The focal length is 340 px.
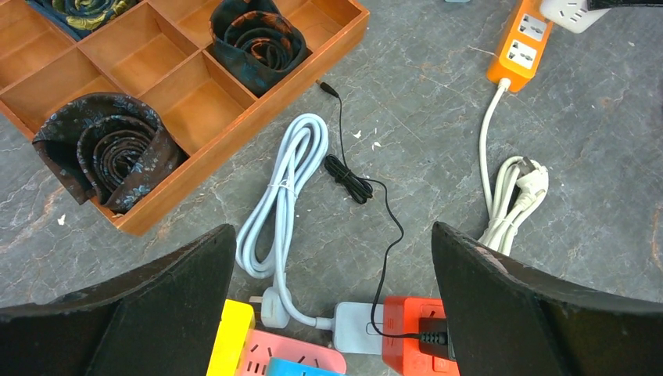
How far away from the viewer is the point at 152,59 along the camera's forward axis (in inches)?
15.13

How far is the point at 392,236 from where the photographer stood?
0.366m

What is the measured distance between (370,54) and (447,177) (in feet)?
0.601

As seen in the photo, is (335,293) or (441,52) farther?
(441,52)

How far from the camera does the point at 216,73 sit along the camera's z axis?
36.4 centimetres

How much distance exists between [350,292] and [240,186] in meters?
0.159

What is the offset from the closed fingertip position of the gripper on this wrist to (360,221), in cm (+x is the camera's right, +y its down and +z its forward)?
(2.7, 1.6, 21.7)

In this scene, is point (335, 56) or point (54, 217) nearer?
point (54, 217)

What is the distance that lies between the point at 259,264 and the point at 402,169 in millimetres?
189

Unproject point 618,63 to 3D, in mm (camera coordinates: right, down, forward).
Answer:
(406, -180, 483)

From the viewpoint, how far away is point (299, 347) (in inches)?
11.66

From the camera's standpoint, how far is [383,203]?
375 millimetres

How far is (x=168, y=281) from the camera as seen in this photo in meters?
0.090

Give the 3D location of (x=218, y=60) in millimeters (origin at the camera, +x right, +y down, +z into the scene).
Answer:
(-121, -131, 344)

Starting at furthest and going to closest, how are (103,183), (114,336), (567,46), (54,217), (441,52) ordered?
(567,46) → (441,52) → (54,217) → (103,183) → (114,336)

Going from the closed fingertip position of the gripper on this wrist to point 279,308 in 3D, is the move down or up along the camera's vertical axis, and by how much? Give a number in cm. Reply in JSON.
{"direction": "down", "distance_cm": 8.8}

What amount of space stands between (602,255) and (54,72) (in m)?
0.623

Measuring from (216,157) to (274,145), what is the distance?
2.62 inches

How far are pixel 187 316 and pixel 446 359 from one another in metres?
0.199

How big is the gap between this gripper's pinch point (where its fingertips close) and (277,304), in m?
0.181

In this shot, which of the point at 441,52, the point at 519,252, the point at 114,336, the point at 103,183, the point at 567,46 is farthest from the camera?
the point at 567,46

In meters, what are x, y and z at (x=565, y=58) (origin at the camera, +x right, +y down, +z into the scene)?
(0.323, -0.184, 0.472)

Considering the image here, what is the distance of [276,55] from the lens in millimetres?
370

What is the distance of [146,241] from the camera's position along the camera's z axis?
13.06 inches

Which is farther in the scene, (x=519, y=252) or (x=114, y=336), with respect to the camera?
(x=519, y=252)

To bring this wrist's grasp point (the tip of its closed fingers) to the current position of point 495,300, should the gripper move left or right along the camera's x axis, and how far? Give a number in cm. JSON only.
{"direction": "right", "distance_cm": 4.4}

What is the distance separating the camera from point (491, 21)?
47.4 centimetres
